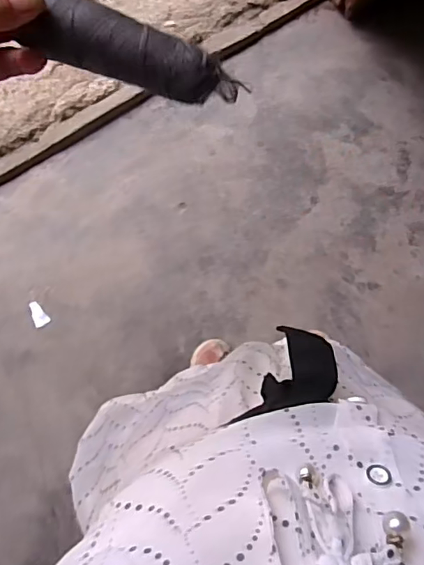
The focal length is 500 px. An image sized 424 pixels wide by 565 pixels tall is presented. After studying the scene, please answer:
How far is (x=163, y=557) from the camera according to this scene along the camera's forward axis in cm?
21.1

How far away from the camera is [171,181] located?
4.280 ft

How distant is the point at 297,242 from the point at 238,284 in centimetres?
19.0

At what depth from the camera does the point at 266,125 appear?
1.239 meters

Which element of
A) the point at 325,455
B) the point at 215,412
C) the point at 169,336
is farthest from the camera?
the point at 169,336

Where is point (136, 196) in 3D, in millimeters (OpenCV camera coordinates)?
(-192, -220, 1278)

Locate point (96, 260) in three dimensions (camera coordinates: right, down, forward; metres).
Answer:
(-0.278, -0.054, 1.223)

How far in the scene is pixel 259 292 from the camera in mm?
1228

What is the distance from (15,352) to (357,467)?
3.668 ft

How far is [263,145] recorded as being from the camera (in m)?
1.243

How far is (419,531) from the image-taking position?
226 millimetres

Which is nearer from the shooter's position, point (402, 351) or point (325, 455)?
point (325, 455)

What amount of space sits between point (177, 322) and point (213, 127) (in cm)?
47.6

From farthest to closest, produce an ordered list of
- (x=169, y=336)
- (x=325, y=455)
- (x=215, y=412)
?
(x=169, y=336) → (x=215, y=412) → (x=325, y=455)

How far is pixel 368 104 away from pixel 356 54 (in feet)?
0.438

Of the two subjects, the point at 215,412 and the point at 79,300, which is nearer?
the point at 215,412

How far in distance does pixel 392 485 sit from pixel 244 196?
1063 mm

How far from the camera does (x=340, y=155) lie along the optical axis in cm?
125.5

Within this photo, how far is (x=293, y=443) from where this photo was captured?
274mm

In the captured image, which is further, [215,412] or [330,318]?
[330,318]

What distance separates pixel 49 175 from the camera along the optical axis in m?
1.263

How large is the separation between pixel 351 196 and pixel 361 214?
0.050 metres

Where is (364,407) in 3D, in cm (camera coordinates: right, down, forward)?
(9.2, 7.5, 30.4)
